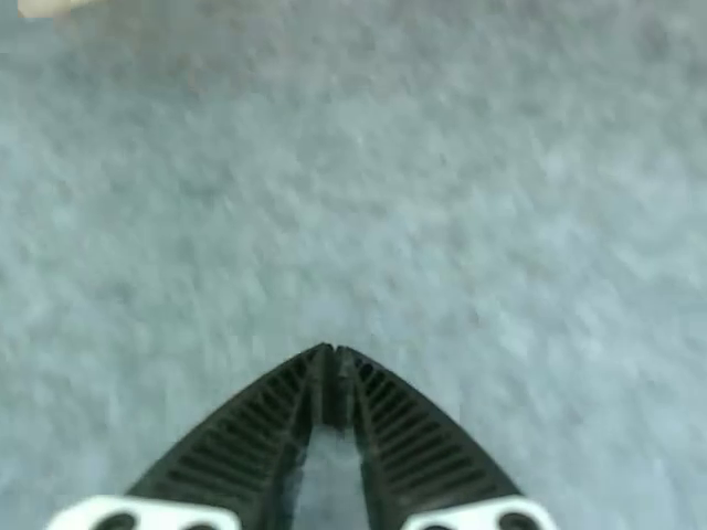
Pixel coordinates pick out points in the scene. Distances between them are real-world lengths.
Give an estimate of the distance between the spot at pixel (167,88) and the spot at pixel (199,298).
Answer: about 6.3 centimetres
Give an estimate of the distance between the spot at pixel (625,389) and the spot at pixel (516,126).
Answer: about 6.9 centimetres
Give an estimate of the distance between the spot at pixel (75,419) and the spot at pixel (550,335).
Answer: about 12.0 centimetres
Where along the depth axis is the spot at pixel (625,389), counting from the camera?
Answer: about 11.5 centimetres
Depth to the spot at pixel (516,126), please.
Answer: about 13.0 centimetres
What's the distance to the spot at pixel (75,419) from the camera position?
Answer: about 12.7 centimetres
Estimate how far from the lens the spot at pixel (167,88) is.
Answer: about 14.4 centimetres
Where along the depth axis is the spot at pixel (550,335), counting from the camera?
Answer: about 11.9 centimetres
